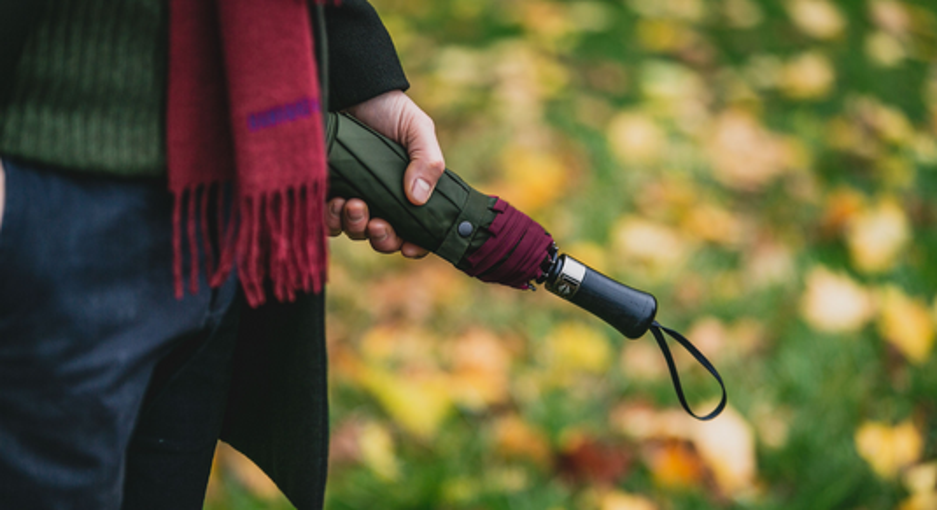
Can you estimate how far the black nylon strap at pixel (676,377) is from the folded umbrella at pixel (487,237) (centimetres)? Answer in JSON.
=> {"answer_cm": 15.9}
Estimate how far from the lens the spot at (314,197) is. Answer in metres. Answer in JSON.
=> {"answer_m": 0.547}
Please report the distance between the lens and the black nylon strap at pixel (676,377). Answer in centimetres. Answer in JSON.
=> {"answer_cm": 67.6}
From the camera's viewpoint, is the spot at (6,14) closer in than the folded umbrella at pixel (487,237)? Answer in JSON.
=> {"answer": true}
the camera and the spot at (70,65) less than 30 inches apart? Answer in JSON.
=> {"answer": true}
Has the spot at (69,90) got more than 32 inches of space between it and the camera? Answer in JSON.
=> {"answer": false}
